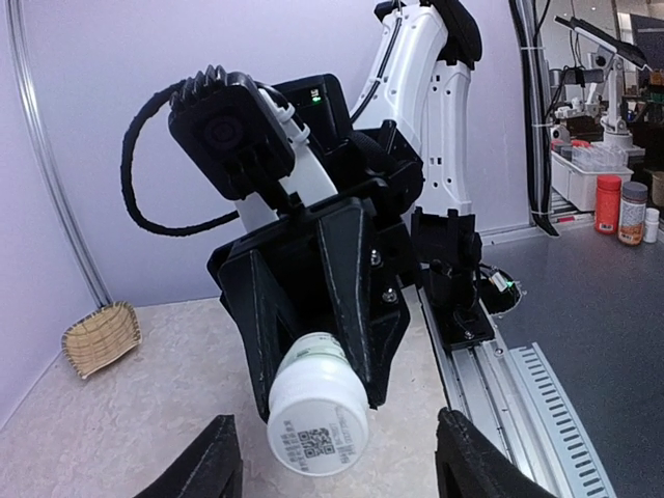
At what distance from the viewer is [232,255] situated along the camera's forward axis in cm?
16.6

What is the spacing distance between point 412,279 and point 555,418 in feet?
0.859

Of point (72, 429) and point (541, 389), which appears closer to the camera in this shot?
point (541, 389)

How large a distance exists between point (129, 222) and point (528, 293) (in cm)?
78.4

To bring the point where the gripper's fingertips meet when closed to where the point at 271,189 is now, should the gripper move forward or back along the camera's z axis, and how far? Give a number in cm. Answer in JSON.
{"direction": "forward", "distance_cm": 6.6}

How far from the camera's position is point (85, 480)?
0.316m

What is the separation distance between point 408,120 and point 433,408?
29.2 cm

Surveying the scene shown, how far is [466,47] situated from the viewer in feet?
1.188

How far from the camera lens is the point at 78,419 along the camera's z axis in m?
0.418

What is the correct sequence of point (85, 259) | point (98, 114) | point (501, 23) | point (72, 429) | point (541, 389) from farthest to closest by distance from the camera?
1. point (85, 259)
2. point (98, 114)
3. point (501, 23)
4. point (72, 429)
5. point (541, 389)

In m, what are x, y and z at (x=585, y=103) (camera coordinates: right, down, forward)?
(0.800, -0.465, 0.907)

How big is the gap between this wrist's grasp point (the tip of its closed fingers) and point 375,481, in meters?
0.264

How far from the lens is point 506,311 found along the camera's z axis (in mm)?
467

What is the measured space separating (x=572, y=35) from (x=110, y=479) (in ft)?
3.292

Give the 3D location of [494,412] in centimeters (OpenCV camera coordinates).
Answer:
(16.8, 17.0, 33.2)

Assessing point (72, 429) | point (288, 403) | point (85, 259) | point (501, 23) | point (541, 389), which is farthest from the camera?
point (85, 259)

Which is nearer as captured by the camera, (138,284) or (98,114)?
(98,114)

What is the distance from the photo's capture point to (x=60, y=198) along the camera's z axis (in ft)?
2.226

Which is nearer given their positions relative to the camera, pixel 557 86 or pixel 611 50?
pixel 611 50

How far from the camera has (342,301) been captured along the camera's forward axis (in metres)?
0.124

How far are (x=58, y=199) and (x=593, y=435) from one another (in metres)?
1.021

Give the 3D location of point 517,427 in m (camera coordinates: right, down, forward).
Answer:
(0.184, 0.178, 0.305)

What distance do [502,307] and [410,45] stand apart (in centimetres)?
36.5

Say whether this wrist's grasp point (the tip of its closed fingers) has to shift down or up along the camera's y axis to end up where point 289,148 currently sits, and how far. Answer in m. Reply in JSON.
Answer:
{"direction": "up", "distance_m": 0.092}

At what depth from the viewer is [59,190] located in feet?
2.212

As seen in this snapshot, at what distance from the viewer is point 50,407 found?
0.444 meters

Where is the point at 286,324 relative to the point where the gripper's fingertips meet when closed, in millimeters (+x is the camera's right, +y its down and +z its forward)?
(-22, -18, 64)
